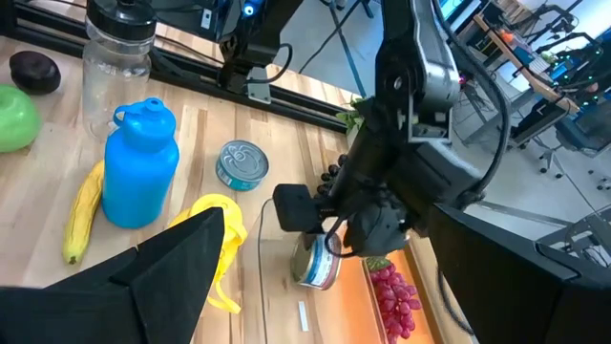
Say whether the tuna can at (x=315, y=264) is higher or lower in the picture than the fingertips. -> Lower.
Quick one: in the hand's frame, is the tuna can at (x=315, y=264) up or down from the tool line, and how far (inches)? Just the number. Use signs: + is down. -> 8
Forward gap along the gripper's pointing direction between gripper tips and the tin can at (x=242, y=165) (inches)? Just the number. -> 15
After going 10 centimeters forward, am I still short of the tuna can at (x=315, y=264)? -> Yes.
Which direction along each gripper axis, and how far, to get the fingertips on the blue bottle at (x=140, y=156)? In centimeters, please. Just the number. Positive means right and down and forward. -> (-18, 4, 20)
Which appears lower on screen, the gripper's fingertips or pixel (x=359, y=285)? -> Pixel (x=359, y=285).
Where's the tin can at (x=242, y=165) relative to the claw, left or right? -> left
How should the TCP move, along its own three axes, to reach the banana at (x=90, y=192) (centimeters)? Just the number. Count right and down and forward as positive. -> (-27, 10, 24)
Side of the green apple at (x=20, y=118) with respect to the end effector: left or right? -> left
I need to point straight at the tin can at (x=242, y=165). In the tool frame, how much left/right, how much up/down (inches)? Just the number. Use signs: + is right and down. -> (-4, 5)
